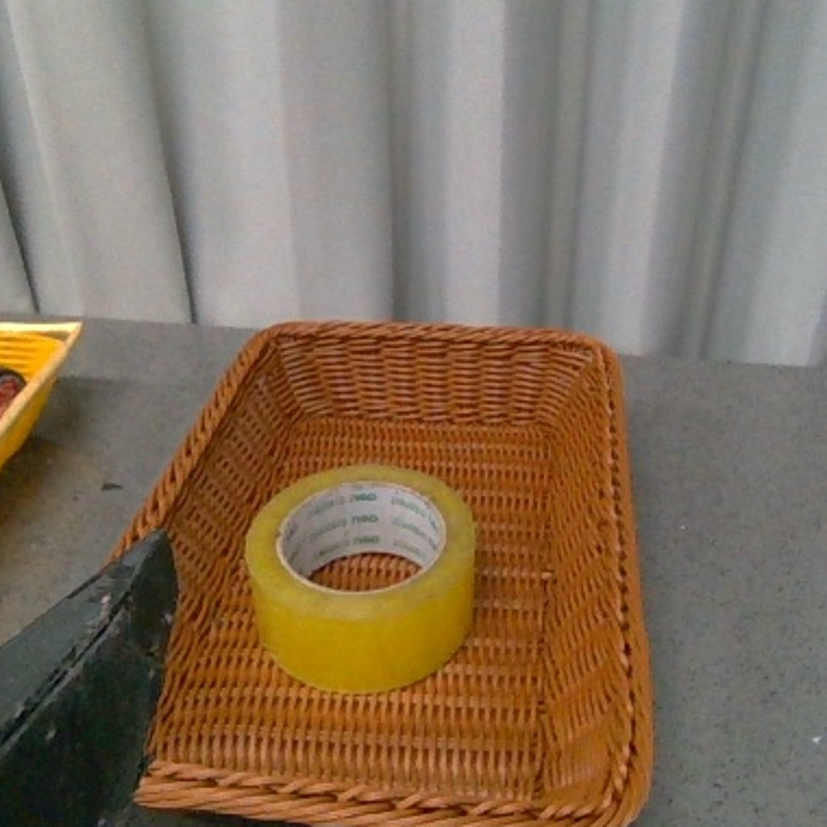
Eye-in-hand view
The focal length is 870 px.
The range from the camera to the brown basket near (x=521, y=749) is 0.377 m.
Width-wise, the tape comes in at 0.102 m.
From the viewpoint of this photo, the tape is 0.383 m away.
